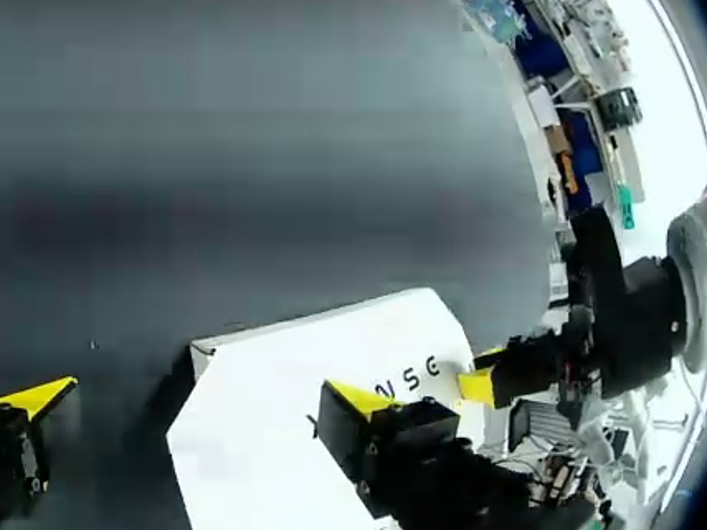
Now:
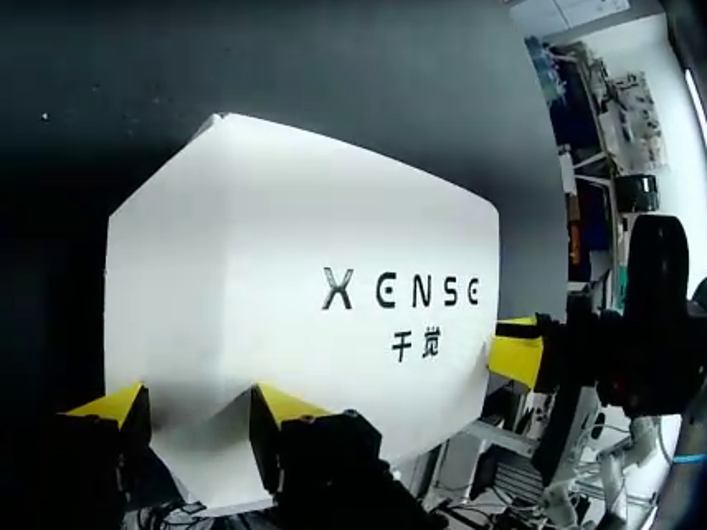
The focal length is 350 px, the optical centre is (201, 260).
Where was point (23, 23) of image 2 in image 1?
[47, 270]
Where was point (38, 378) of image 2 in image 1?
[138, 487]
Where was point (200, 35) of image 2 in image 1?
[180, 243]
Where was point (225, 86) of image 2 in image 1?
[208, 284]
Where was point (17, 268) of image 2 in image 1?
[110, 437]
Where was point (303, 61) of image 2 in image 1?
[262, 230]
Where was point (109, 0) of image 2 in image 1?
[104, 231]
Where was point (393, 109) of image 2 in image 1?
[343, 231]
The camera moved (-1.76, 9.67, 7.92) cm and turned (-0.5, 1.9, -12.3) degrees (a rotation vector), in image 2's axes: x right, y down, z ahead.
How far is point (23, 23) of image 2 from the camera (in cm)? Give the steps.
Match in image 1: (47, 270)
Lens distortion: too large to triangulate
Depth by eye ≈ 12.3 cm
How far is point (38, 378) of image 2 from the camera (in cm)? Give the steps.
Match in image 1: (138, 487)
Lens distortion: too large to triangulate
Depth by eye ≈ 12.6 cm
